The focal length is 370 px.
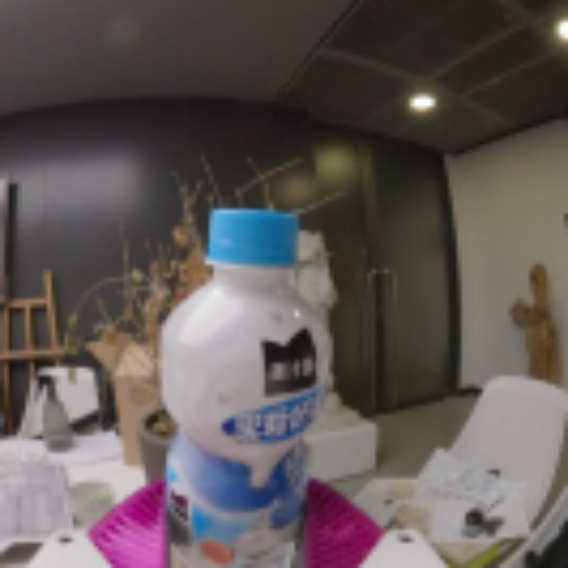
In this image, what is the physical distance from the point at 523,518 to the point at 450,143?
374.3 centimetres

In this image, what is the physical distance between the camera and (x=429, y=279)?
3622mm

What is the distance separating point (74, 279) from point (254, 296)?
253.5 centimetres

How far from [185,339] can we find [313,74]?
2814 millimetres

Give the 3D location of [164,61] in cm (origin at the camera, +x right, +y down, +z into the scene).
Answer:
(-73.1, -152.9, 208.6)

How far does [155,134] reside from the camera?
2.52m

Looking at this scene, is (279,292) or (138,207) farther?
(138,207)

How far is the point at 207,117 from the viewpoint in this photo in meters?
2.67

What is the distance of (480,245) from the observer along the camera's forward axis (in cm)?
357.8

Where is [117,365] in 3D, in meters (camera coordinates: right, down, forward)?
(-0.373, 0.177, 0.766)

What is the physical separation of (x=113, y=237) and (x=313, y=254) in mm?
1345

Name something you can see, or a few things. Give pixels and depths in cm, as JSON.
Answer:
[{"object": "dark wall", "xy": [79, 224], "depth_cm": 226.4}, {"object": "plastic bottle", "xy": [245, 407], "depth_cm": 9.0}]

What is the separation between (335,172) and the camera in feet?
10.68

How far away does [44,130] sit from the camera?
2.20m

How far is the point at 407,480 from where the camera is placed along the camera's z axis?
1.11 meters

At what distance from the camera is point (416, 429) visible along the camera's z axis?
286.4 centimetres

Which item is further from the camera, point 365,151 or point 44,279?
point 365,151

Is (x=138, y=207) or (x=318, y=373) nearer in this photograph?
(x=318, y=373)
